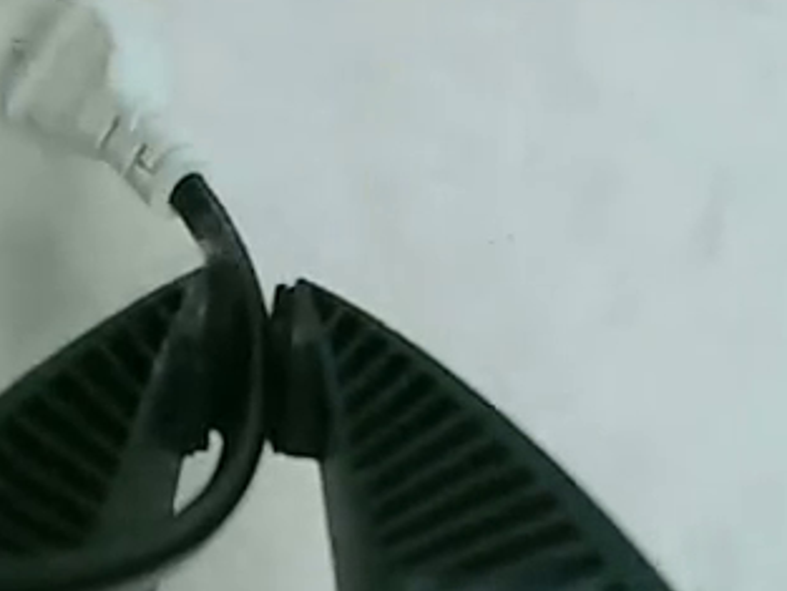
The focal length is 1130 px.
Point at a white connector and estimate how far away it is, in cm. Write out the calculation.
Pixel: (89, 86)
Endpoints: (80, 152), (152, 34)
Apparent size = √((152 - 80)² + (152 - 34)²) = 138 px
Actual size ≈ 2.2 cm
Distance = focal length · actual size / apparent size = 1130 · 2.2 / 138 = 18.0 cm
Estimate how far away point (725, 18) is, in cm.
18.6
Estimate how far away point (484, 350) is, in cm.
16.5
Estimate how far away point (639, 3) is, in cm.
18.6
